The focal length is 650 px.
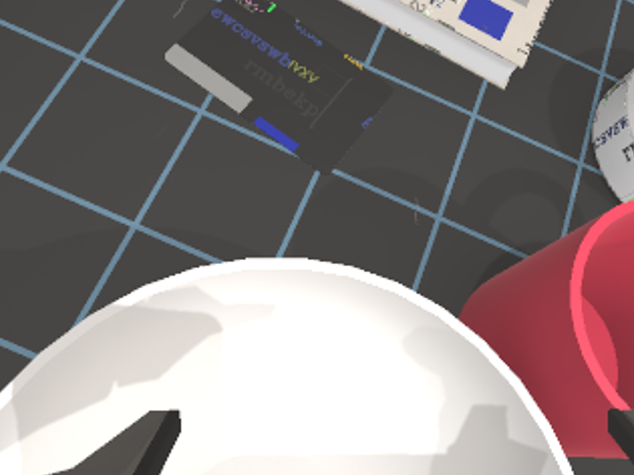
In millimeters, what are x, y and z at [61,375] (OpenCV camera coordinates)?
(-69, 37, 188)

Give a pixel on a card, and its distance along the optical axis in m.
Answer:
(280, 77), 0.274 m

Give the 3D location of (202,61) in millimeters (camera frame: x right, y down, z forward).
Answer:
(-48, -75, 270)

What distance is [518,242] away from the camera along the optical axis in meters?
0.270

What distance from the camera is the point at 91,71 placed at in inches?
10.32

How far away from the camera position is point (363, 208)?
264 mm

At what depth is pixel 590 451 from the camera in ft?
0.658

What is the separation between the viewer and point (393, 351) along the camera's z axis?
0.218 meters

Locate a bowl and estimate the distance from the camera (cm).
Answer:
[278,413], 23.1 cm

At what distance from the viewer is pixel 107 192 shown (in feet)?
0.818

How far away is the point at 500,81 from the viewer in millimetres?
289

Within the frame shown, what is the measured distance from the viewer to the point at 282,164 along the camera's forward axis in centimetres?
26.4
